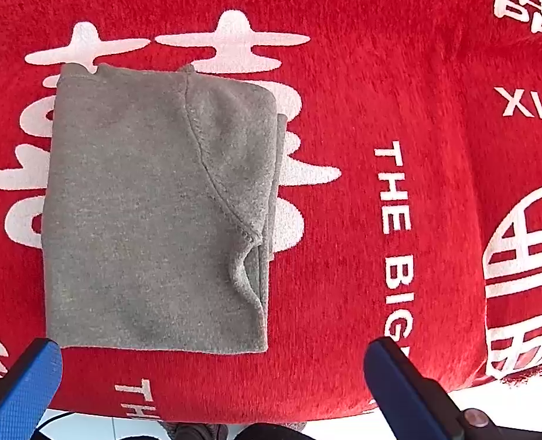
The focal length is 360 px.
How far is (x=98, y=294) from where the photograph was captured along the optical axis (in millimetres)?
267

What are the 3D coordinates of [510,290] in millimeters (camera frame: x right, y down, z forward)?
(308, 83, 379)

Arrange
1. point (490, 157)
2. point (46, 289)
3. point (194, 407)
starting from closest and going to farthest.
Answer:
1. point (46, 289)
2. point (194, 407)
3. point (490, 157)

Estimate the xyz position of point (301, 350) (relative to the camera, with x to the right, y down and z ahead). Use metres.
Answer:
(0.032, 0.124, 0.332)

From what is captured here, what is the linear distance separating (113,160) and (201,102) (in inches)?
3.74

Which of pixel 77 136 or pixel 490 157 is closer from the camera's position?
pixel 77 136

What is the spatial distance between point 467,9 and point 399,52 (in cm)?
14.6

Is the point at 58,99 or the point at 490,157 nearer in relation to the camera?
the point at 58,99

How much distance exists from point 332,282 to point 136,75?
0.285 metres

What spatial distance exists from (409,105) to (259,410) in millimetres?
387

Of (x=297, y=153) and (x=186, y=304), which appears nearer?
(x=186, y=304)

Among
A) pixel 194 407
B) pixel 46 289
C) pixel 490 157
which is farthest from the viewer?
pixel 490 157

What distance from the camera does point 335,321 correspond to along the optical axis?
0.337 meters

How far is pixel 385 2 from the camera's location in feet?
1.322

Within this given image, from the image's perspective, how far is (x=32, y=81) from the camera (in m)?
0.372

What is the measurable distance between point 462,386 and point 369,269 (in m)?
0.231

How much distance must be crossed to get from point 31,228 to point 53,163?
0.092 metres

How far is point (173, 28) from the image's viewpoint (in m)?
0.398

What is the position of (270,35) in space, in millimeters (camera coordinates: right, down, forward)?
(7, -230, 411)

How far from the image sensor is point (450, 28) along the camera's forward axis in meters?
0.425

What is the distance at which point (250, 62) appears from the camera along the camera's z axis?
39.4 centimetres

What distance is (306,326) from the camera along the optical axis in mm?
333

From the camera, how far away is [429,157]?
0.388 meters
